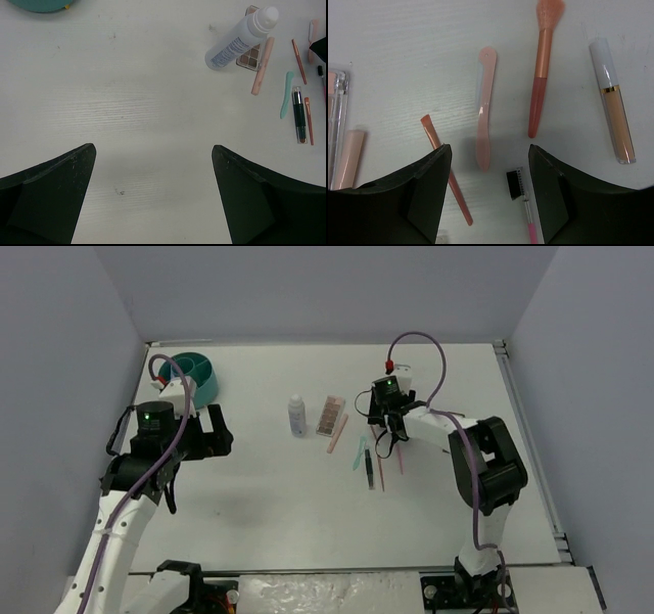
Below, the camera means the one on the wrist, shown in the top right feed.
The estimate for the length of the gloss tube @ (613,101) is 10.6 cm.
